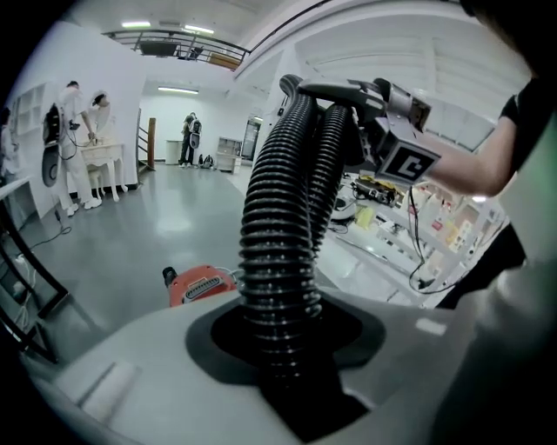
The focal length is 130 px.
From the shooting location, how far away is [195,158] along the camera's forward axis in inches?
154.59

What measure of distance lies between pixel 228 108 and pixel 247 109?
0.781 metres

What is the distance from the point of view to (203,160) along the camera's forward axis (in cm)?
383.6

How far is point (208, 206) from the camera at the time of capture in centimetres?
168.5

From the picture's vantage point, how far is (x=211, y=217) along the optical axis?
1.477 meters

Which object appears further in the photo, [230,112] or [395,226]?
[230,112]

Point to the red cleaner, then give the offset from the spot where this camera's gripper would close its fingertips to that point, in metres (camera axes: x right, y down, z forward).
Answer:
(201, 286), offset (-0.267, 0.154, 0.245)

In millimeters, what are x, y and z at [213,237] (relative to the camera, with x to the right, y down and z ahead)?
(-680, 158, 1203)

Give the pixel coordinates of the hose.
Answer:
[277,262]

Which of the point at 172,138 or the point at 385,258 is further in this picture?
the point at 172,138

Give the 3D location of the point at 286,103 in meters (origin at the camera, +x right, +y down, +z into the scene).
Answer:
(0.052, -1.498, 1.330)

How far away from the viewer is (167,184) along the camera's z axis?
6.538 feet

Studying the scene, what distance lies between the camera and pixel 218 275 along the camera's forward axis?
0.420 metres

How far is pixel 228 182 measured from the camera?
2823 millimetres

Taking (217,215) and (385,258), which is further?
(217,215)

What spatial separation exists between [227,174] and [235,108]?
2592 millimetres

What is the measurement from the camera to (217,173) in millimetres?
3349

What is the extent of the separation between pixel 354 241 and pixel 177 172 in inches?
157.70

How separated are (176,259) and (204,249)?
10.12 inches
